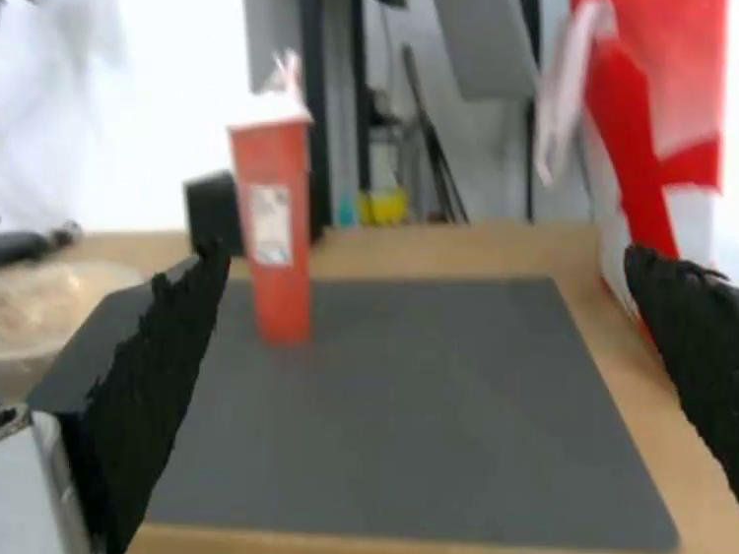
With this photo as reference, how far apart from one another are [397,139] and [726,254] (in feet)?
5.75

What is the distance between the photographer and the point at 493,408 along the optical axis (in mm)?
394

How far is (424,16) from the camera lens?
9.850 feet

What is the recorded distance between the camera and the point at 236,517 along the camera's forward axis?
313mm

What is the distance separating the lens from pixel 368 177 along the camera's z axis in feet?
5.33

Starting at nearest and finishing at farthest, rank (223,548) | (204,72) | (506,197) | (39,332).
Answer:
(223,548) → (39,332) → (204,72) → (506,197)

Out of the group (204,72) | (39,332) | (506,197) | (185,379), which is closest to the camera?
(185,379)

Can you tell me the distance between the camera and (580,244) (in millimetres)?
745

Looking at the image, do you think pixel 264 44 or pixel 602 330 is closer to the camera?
pixel 602 330

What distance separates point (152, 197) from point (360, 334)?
0.69 m

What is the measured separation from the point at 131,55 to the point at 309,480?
0.89 m

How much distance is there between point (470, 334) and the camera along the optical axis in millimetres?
509

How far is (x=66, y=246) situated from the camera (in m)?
0.95

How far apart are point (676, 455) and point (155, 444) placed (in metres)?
0.36

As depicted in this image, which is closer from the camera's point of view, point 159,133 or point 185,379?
point 185,379

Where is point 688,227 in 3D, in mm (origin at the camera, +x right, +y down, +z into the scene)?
(245, -28, 352)

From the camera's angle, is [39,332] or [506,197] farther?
[506,197]

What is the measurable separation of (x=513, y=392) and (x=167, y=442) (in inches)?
14.27

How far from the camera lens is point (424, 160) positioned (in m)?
3.08

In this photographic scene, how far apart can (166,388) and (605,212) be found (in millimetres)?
462

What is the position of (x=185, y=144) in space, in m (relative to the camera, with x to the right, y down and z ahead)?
(-0.375, -0.205, 0.981)

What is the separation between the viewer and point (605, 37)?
40.1 centimetres

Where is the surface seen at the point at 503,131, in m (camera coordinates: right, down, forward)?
(0.889, -0.724, 3.082)
